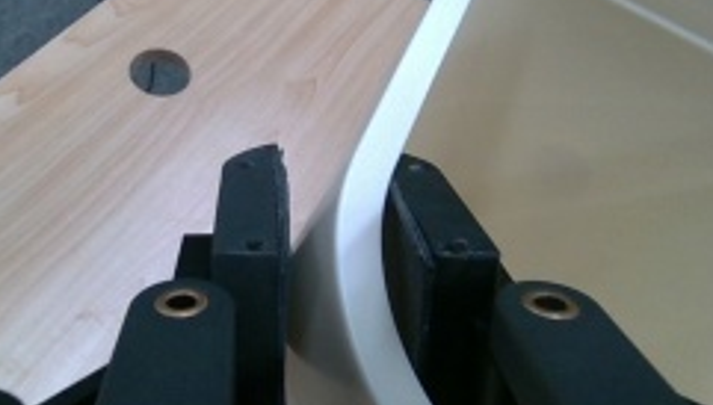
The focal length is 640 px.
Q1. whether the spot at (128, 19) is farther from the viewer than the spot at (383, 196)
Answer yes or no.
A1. Yes.

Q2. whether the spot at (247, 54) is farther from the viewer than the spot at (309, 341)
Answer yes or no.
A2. Yes.

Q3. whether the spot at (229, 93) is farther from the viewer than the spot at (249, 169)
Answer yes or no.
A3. Yes.

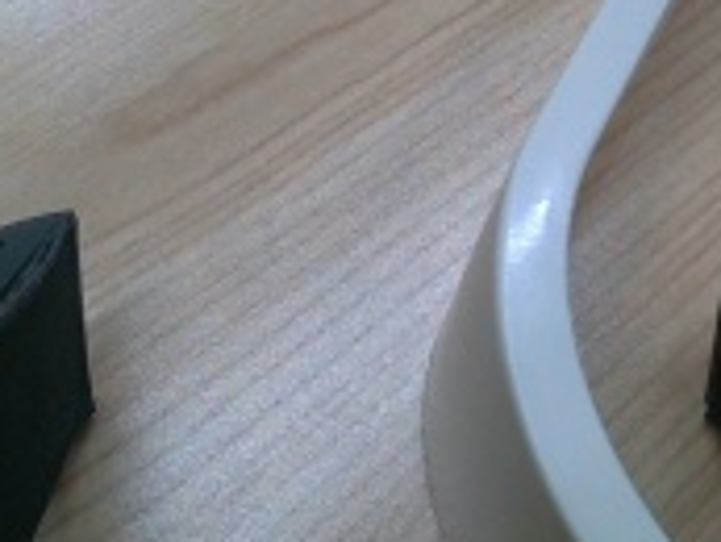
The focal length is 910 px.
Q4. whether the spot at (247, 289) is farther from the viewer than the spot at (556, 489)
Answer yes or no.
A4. Yes.

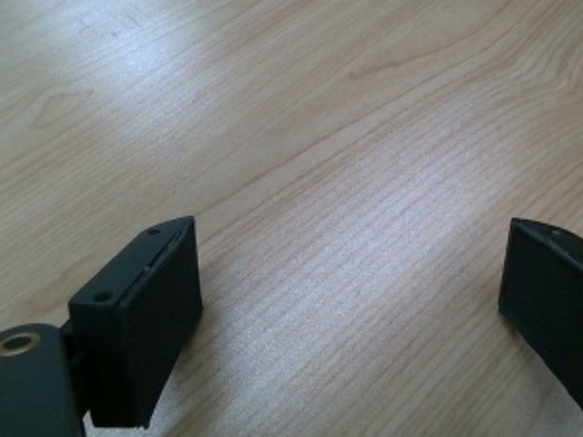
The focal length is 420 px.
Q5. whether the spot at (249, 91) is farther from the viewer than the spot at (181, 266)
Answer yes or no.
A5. Yes.

